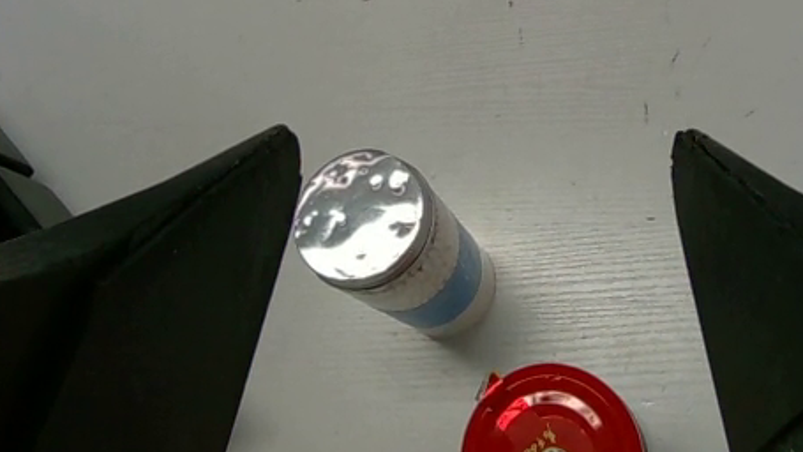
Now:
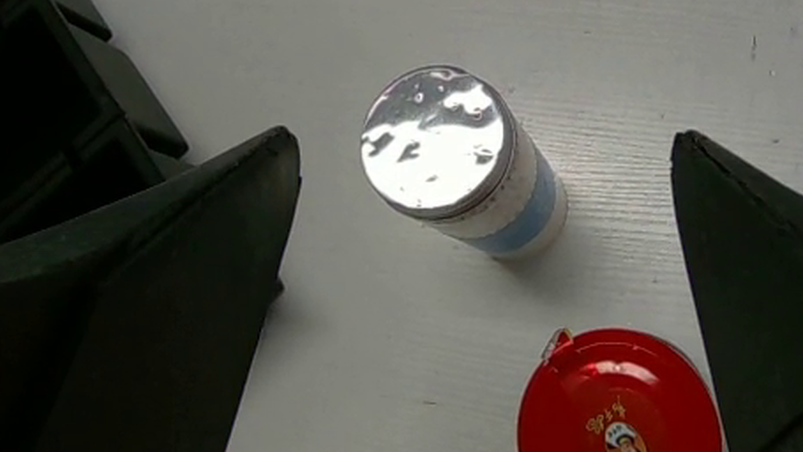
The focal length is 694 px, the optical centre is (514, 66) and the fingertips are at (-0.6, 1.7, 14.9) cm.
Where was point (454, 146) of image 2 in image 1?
[379, 220]
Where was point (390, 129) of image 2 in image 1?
[320, 212]
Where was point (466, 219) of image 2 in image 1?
[396, 288]
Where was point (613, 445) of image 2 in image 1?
out of view
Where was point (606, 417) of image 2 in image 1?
[539, 445]
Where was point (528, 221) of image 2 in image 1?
[457, 290]
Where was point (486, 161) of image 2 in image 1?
[409, 230]
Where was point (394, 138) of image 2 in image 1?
[323, 219]
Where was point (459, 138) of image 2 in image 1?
[383, 212]
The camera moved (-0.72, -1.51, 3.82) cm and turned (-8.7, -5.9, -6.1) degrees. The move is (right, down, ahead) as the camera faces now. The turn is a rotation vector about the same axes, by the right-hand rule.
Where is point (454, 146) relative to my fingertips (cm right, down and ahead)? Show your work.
Same point in image 1: (379, 220)
Lens distortion: small
Without the rotation = (379, 220) rotated by (8.7, 5.9, 6.1) degrees = (444, 100)
Disparity in y = 100 − 146 = -46 px
Pixels from centre = 100 − 66 = 34 px
Depth = (focal length × move down − pixels from centre × move ahead) / disparity = (694 × (-1.51) − 34 × 3.82) / (-46) = (-1047.94 − 129.88) / (-46) = -1177.82 / (-46) = 25.6 cm
Right of the camera = (x − centre x) × depth / focal length = (454 − 514) × 25.6 / 694 = -2.2 cm
Down from the camera = (y − centre y) × depth / focal length = (146 − 66) × 25.6 / 694 = 3.0 cm
From the fingertips = (right, down, depth) − fingertips = (-2.2, 3.0, 25.6) − (-0.6, 1.7, 14.9) = (-1.6, 1.3, 10.7) cm
If I closed now, would that point be between the fingertips? no
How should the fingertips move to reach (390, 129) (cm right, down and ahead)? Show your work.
Same point in image 1: (320, 212)
Lens distortion: small
Without the rotation = (320, 212) rotated by (8.7, 5.9, 6.1) degrees = (390, 86)
Disparity in y = 86 − 129 = -43 px
Pixels from centre = 86 − 66 = 20 px
Depth = (focal length × move down − pixels from centre × move ahead) / disparity = (694 × (-1.51) − 20 × 3.82) / (-43) = (-1047.94 − 76.4) / (-43) = -1124.34 / (-43) = 26.1 cm
Right of the camera = (x − centre x) × depth / focal length = (390 − 514) × 26.1 / 694 = -4.7 cm
Down from the camera = (y − centre y) × depth / focal length = (129 − 66) × 26.1 / 694 = 2.4 cm
From the fingertips = (right, down, depth) − fingertips = (-4.7, 2.4, 26.1) − (-0.6, 1.7, 14.9) = (-4.1, 0.7, 11.2) cm
If I closed now, would that point be between the fingertips? no
